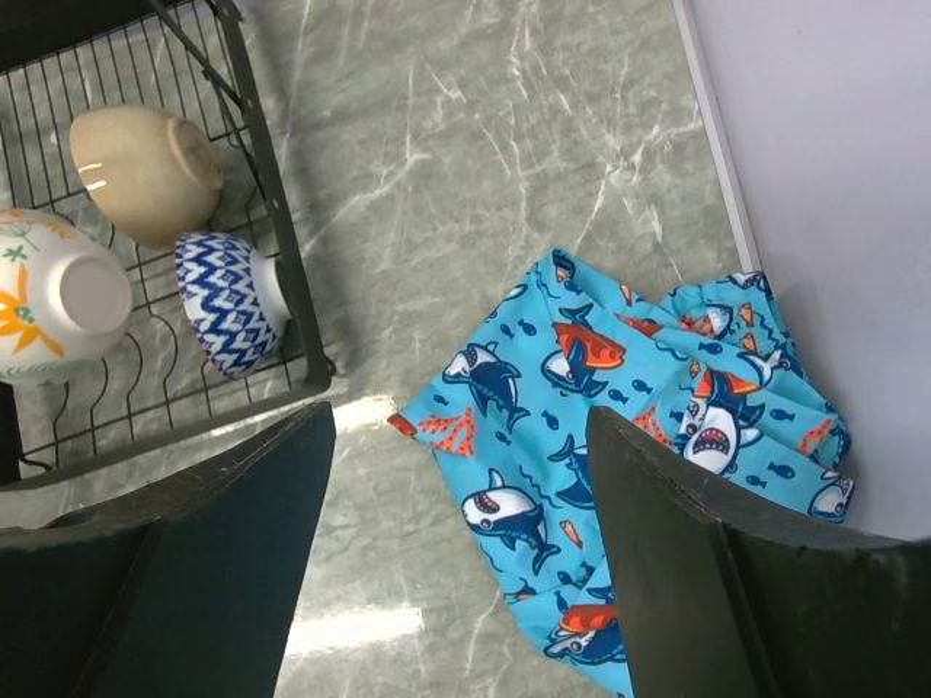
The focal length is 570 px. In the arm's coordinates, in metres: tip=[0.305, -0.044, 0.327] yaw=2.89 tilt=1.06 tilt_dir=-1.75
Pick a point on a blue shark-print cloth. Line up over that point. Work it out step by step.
Blue shark-print cloth: at (700, 367)
Going straight down, the gripper lands at: (521, 437)
Offset right in the image ≈ 0.129 m
Offset up in the image ≈ 0.049 m
Image right, in the arm's axes = (cos(yaw), sin(yaw)) = (cos(2.89), sin(2.89)) = (-0.969, 0.249)
Image up, in the arm's axes = (-sin(yaw), cos(yaw)) = (-0.249, -0.969)
Move = offset right × image right + offset up × image up = 0.129 × (-0.969, 0.249) + 0.049 × (-0.249, -0.969) = (-0.137, -0.015) m
New position = tip + move = (0.305, -0.044) + (-0.137, -0.015) = (0.168, -0.059) m
Length of the move = √((-0.137)² + (-0.015)²) = 0.138 m
Already lined up (within 0.02 m)? 0.138 ≥ 0.02, so no
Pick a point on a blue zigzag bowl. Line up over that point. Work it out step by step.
Blue zigzag bowl: at (230, 291)
Going straight down, the gripper lands at: (521, 437)
Offset right in the image ≈ -0.193 m
Offset up in the image ≈ 0.097 m
Image right, in the arm's axes = (cos(yaw), sin(yaw)) = (cos(2.89), sin(2.89)) = (-0.969, 0.249)
Image up, in the arm's axes = (-sin(yaw), cos(yaw)) = (-0.249, -0.969)
Move = offset right × image right + offset up × image up = -0.193 × (-0.969, 0.249) + 0.097 × (-0.249, -0.969) = (0.163, -0.142) m
New position = tip + move = (0.305, -0.044) + (0.163, -0.142) = (0.468, -0.186) m
Length of the move = √(0.163² + (-0.142)²) = 0.216 m
Already lined up (within 0.02 m)? 0.216 ≥ 0.02, so no
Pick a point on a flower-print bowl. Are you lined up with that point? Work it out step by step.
Flower-print bowl: at (66, 291)
Going straight down, the gripper lands at: (521, 437)
Offset right in the image ≈ -0.282 m
Offset up in the image ≈ 0.089 m
Image right, in the arm's axes = (cos(yaw), sin(yaw)) = (cos(2.89), sin(2.89)) = (-0.969, 0.249)
Image up, in the arm's axes = (-sin(yaw), cos(yaw)) = (-0.249, -0.969)
Move = offset right × image right + offset up × image up = -0.282 × (-0.969, 0.249) + 0.089 × (-0.249, -0.969) = (0.251, -0.156) m
New position = tip + move = (0.305, -0.044) + (0.251, -0.156) = (0.556, -0.200) m
Length of the move = √(0.251² + (-0.156)²) = 0.296 m
Lined up (within 0.02 m)? 0.296 ≥ 0.02, so no
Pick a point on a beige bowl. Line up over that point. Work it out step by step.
Beige bowl: at (150, 167)
Going straight down, the gripper lands at: (521, 437)
Offset right in the image ≈ -0.269 m
Offset up in the image ≈ 0.196 m
Image right, in the arm's axes = (cos(yaw), sin(yaw)) = (cos(2.89), sin(2.89)) = (-0.969, 0.249)
Image up, in the arm's axes = (-sin(yaw), cos(yaw)) = (-0.249, -0.969)
Move = offset right × image right + offset up × image up = -0.269 × (-0.969, 0.249) + 0.196 × (-0.249, -0.969) = (0.212, -0.257) m
New position = tip + move = (0.305, -0.044) + (0.212, -0.257) = (0.517, -0.301) m
Length of the move = √(0.212² + (-0.257)²) = 0.333 m
Already lined up (within 0.02 m)? 0.333 ≥ 0.02, so no
